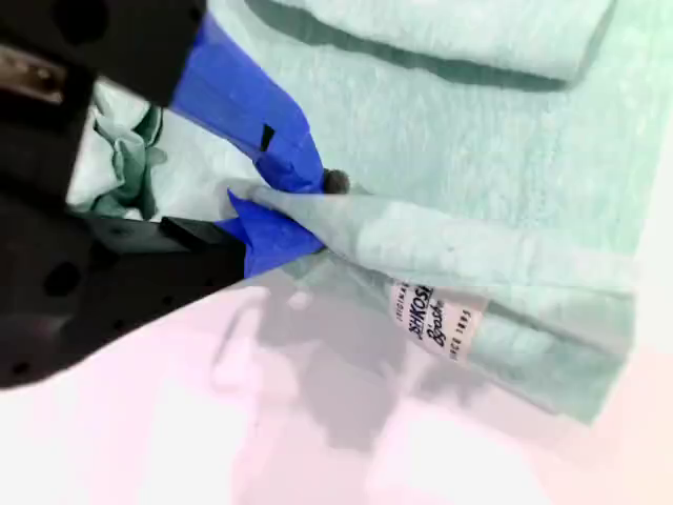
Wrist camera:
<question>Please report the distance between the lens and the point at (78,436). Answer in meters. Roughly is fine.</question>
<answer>Close to 0.21 meters.</answer>
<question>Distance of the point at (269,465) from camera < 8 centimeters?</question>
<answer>no</answer>
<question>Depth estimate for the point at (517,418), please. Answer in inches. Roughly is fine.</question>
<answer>Approximately 4 inches.</answer>
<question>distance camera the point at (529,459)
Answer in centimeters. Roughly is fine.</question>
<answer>9 centimeters, roughly.</answer>
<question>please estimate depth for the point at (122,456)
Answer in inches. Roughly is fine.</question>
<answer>Roughly 7 inches from the viewpoint.</answer>
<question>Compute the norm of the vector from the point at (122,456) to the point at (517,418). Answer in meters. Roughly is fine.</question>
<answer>roughly 0.18 meters</answer>
